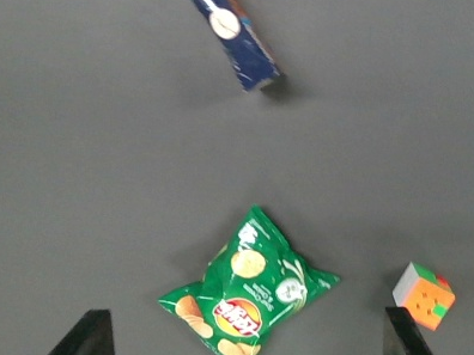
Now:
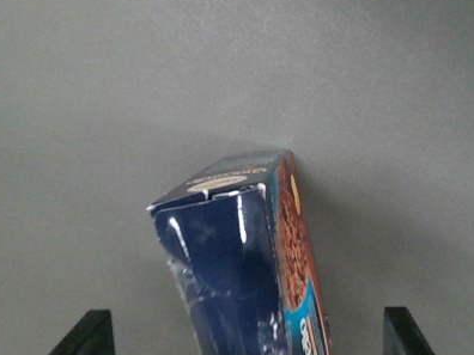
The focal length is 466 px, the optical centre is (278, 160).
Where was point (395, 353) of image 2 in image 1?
on the gripper
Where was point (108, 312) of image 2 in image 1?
on the gripper
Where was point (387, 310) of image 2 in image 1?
on the gripper
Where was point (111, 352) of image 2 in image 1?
on the gripper
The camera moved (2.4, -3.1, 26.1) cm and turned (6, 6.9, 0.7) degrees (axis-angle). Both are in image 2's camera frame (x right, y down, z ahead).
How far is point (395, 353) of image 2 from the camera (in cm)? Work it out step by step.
In image 1: it moves with the camera, so can't triangulate
Depth ≈ 13.1 cm
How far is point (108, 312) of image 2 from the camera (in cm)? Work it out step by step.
In image 1: it moves with the camera, so can't triangulate
Depth ≈ 14.6 cm
